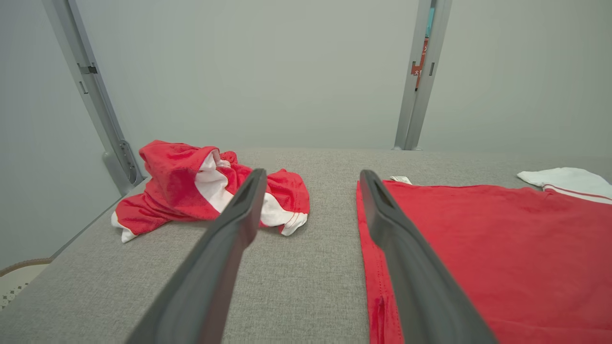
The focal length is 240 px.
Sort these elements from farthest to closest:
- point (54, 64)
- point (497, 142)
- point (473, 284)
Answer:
1. point (497, 142)
2. point (54, 64)
3. point (473, 284)

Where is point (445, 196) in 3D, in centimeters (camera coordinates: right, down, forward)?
(18.6, 4.2, 30.9)

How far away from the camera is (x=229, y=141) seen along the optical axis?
0.805 m

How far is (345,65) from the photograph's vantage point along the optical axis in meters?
0.658

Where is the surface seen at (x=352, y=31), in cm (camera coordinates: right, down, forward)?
(12.5, -35.5, 61.6)

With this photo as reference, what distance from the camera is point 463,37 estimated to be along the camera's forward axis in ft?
1.968

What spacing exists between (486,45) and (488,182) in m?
0.482

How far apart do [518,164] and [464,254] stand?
29.3cm

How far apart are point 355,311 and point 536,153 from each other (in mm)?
906

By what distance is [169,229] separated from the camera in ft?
0.912

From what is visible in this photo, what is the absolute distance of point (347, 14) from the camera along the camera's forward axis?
59.9 cm

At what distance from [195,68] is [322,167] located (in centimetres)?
55.3

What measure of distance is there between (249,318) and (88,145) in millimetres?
777

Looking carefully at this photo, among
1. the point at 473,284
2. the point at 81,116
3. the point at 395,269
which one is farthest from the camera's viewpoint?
the point at 81,116

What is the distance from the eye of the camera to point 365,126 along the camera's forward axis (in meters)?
0.741

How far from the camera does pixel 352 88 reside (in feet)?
2.257

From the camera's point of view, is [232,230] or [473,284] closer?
[232,230]

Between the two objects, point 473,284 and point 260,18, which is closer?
point 473,284

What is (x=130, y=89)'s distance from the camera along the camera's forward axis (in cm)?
73.8

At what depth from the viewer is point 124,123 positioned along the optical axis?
0.800 metres

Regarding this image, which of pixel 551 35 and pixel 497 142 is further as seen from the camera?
pixel 497 142

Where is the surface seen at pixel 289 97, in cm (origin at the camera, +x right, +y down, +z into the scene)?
(-4.9, -20.6, 71.6)

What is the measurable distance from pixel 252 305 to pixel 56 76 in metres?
0.768
